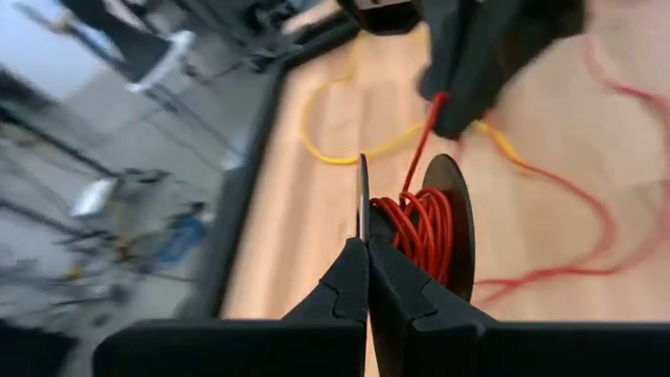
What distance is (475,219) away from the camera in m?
0.250

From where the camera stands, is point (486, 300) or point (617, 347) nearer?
point (617, 347)

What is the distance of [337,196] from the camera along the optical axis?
0.339 metres

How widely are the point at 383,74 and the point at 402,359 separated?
1.266 ft

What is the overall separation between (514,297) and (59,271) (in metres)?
2.972

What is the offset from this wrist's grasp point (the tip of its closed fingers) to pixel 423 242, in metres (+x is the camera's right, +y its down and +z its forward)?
(0.021, -0.001, 0.012)

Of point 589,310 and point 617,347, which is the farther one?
point 589,310

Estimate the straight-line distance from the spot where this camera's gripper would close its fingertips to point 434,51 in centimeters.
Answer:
9.9

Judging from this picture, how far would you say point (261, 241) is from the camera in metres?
0.362

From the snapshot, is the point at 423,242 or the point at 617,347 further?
the point at 423,242

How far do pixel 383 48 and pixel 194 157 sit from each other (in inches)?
83.71

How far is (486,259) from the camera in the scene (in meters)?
0.231

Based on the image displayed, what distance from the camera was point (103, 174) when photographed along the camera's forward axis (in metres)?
2.460

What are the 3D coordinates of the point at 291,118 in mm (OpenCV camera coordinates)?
(-63, -100, 464)

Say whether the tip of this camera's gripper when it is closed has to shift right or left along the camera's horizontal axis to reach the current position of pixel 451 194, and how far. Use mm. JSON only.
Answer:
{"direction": "right", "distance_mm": 32}

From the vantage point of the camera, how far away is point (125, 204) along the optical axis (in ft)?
8.110

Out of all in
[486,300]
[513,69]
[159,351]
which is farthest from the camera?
[486,300]

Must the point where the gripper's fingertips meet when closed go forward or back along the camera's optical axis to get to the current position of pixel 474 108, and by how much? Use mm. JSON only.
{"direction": "forward", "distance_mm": 38}

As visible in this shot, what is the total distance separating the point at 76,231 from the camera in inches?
89.96

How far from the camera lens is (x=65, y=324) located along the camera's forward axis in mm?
1955

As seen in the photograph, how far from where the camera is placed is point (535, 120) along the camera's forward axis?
0.267 meters

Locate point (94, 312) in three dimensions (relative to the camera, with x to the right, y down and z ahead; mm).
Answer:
(-1367, 679, 1885)

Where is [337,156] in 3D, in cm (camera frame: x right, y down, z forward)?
(0.0, -3.9, 37.1)

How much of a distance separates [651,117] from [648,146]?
0.023m

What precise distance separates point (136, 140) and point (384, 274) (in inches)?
142.91

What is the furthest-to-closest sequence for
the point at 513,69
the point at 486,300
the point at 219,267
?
the point at 219,267
the point at 486,300
the point at 513,69

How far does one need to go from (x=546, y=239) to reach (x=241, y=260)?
0.283m
